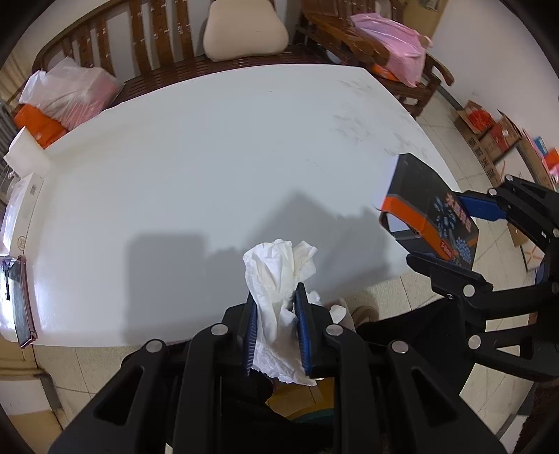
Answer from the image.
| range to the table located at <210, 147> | 27.2cm. |
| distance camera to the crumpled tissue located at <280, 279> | 11.0cm. |
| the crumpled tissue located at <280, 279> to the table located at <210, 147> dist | 23.9cm. |
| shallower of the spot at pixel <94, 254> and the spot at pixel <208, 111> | The spot at pixel <94, 254>. |
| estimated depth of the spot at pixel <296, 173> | 26.3cm. |
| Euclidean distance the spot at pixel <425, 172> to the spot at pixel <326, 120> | 24.9cm. |
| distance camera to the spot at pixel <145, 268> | 20.9cm. |
